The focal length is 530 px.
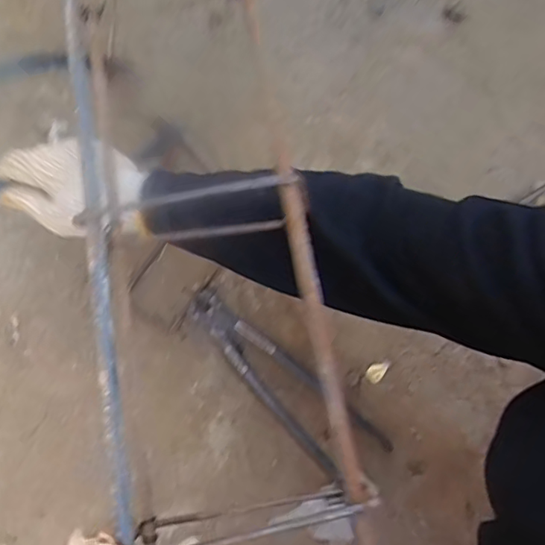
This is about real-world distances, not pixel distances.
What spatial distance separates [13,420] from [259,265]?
13.19 inches

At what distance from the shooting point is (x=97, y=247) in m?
0.324

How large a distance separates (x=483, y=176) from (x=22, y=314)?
53.3cm

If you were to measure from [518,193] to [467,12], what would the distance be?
0.223m

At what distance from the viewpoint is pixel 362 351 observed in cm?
55.7

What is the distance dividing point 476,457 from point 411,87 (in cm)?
39.7

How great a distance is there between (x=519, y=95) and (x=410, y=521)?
1.542ft

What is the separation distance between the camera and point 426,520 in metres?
0.528

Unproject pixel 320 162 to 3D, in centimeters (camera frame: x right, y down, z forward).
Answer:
(5.5, -12.7, 60.1)

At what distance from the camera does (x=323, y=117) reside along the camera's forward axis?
0.612m

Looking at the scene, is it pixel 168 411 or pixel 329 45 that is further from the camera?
pixel 329 45

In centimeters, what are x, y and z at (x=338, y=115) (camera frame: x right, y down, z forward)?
(7.6, -18.2, 60.7)

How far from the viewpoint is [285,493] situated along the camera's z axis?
1.743 ft

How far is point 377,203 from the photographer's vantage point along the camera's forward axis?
0.361 m

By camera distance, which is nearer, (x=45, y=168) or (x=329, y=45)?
(x=45, y=168)

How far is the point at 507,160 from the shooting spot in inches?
23.13

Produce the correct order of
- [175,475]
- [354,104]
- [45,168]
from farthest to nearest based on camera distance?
[354,104]
[175,475]
[45,168]

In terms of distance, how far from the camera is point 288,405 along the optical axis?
0.548 metres

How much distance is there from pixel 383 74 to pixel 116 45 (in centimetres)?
32.8

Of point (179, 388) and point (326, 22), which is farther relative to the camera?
point (326, 22)

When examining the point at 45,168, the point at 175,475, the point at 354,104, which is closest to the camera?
the point at 45,168

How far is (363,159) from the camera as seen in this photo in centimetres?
59.4

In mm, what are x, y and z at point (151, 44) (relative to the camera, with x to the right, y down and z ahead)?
(-148, -279, 630)
